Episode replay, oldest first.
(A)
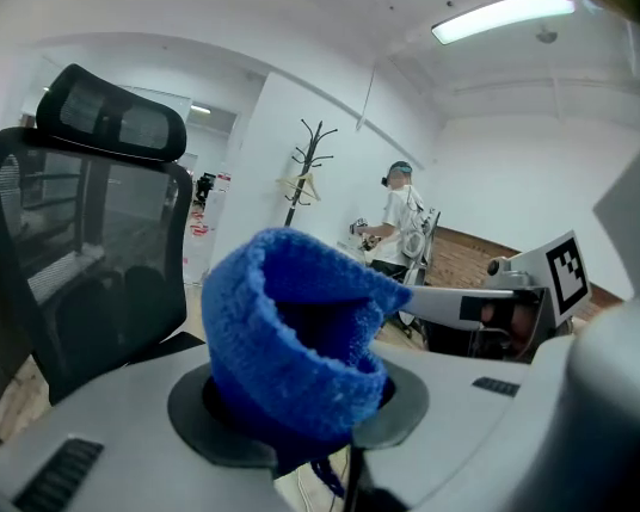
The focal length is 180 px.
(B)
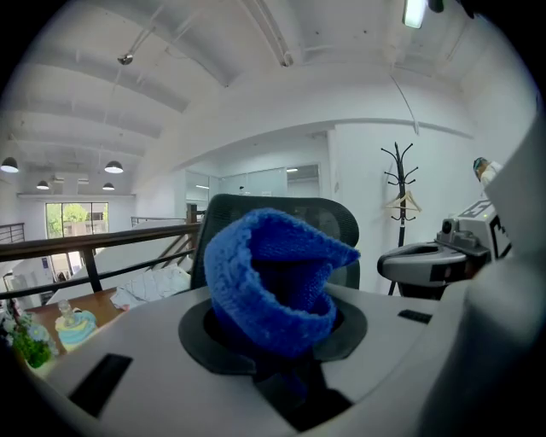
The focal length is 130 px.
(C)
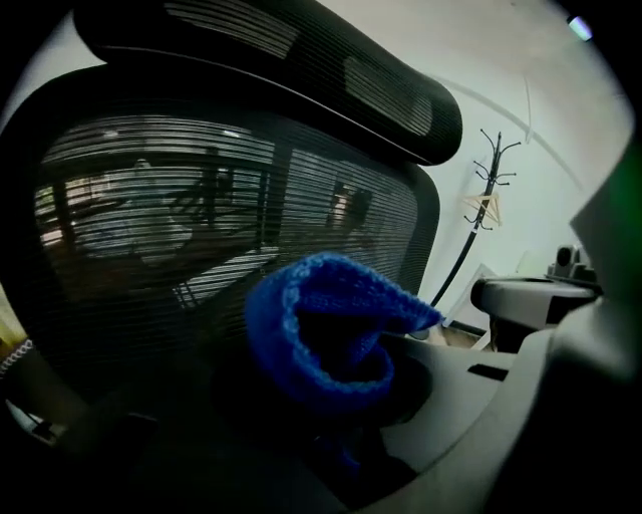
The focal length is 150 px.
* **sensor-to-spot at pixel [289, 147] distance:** 0.3 ft
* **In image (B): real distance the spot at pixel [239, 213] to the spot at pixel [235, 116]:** 7.4 ft
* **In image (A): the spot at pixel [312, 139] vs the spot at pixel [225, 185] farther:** The spot at pixel [225, 185]
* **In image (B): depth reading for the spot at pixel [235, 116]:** 5.6 ft
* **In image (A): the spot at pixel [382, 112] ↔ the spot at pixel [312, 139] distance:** 3.6 ft
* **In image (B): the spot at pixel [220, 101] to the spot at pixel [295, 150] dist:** 7.2 ft
